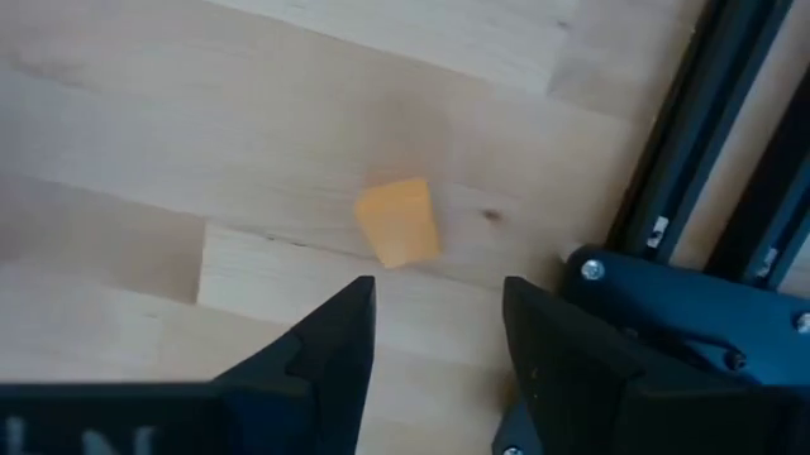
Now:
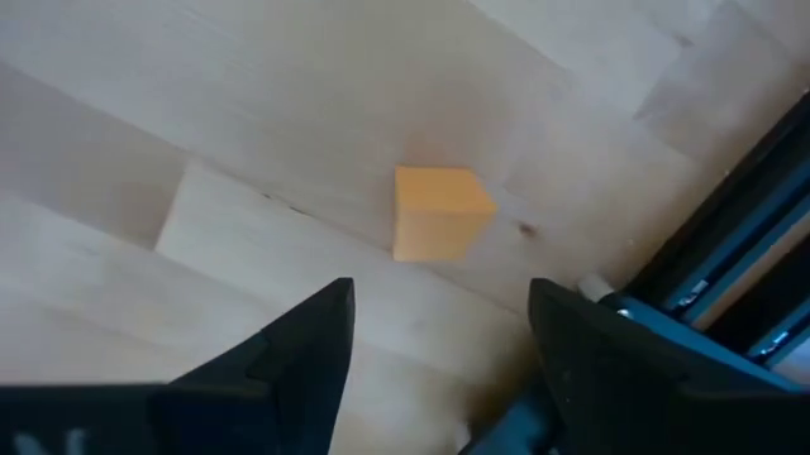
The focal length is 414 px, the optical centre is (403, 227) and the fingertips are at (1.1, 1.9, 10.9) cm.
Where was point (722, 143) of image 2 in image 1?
[639, 97]
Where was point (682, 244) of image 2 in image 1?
[637, 191]
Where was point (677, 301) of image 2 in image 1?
[645, 243]
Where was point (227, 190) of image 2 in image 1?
[239, 241]
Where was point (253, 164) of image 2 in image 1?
[254, 216]
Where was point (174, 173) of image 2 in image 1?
[196, 238]
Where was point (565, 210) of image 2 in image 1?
[520, 190]
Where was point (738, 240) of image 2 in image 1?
[679, 173]
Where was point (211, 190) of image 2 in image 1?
[228, 244]
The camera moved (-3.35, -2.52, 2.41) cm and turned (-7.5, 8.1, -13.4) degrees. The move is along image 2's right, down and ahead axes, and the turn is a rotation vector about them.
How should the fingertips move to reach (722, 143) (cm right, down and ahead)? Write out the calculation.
Same point in image 1: (639, 97)
Lens distortion: small
Without the rotation = (639, 97) rotated by (7.5, -8.1, 13.4) degrees = (603, 98)
Disparity in x = 603 - 722 = -119 px
Pixels from centre = 603 - 403 = 200 px
Depth = (focal length · move right - pixels from centre · move ahead) / disparity = (414 · (-3.35) - 200 · 2.41) / (-119) = (-1386.9 - 482) / (-119) = -1868.9 / (-119) = 15.7 cm
Right of the camera ≈ 12.3 cm
Down from the camera ≈ -3.3 cm
Offset = (right, down, depth) - fingertips = (12.3, -3.3, 15.7) - (1.1, 1.9, 10.9) = (11.2, -5.2, 4.8) cm
Between the fingers? no
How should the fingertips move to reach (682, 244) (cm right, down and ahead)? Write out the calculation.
Same point in image 1: (637, 191)
Lens distortion: small
Without the rotation = (637, 191) rotated by (7.5, -8.1, 13.4) degrees = (575, 186)
Disparity in x = 575 - 682 = -107 px
Pixels from centre = 575 - 403 = 172 px
Depth = (focal length · move right - pixels from centre · move ahead) / disparity = (414 · (-3.35) - 172 · 2.41) / (-107) = (-1386.9 - 414.52) / (-107) = -1801.42 / (-107) = 16.8 cm
Right of the camera ≈ 11.5 cm
Down from the camera ≈ 0.7 cm
Offset = (right, down, depth) - fingertips = (11.5, 0.7, 16.8) - (1.1, 1.9, 10.9) = (10.4, -1.2, 5.9) cm
Between the fingers? no
